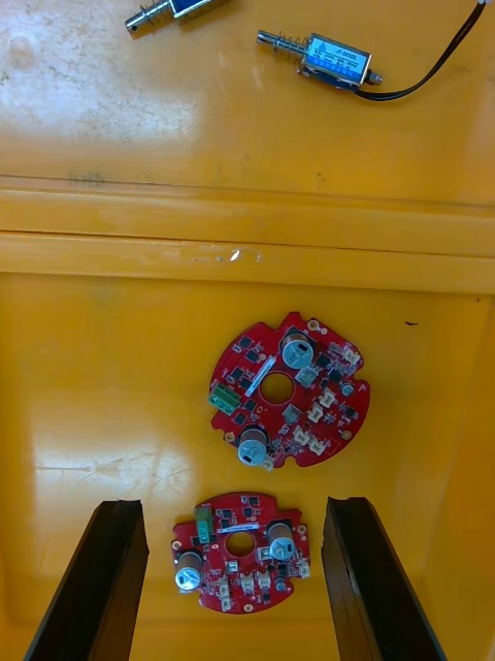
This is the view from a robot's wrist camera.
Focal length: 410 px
Operator: Depth of the yellow bin seen at (92, 340) from the viewer?
Robot: approx. 9.0 inches
Operator: Find the depth of the point at (453, 528).
Robot: approx. 10.6 inches
Operator: Does the point at (90, 336) appear closer to the camera than the point at (198, 49) in this picture? Write 1 for yes and 0 for no.
Robot: 0
Operator: is the camera less than 10 inches away from the point at (86, 130)
Write 1 for yes and 0 for no.
Robot: 1
Operator: For this image, determine the depth of the point at (195, 125).
Robot: approx. 7.9 inches
Operator: Say whether the point at (461, 475) is located less than 7 inches from the camera that shot this. Write 1 for yes and 0 for no.
Robot: 0
Operator: Roughly how far is the point at (60, 474) from the yellow bin seen at (92, 340) in the actual scene?
Robot: approx. 3.7 inches
Operator: Work out how far the point at (60, 474) is from the camera's viewpoint.
Robot: approx. 10.0 inches
